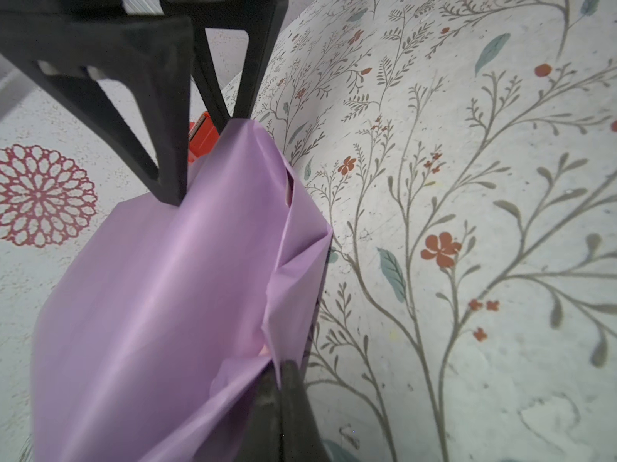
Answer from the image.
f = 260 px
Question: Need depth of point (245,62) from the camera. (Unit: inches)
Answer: Roughly 5.1 inches.

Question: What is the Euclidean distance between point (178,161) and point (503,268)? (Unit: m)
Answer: Best guess: 0.124 metres.

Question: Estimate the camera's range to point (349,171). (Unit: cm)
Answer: I'd say 17.7 centimetres.

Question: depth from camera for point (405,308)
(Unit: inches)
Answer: Estimated at 4.5 inches.

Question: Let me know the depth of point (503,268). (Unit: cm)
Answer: I'd say 10.0 centimetres.

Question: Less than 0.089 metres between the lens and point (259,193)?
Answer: no

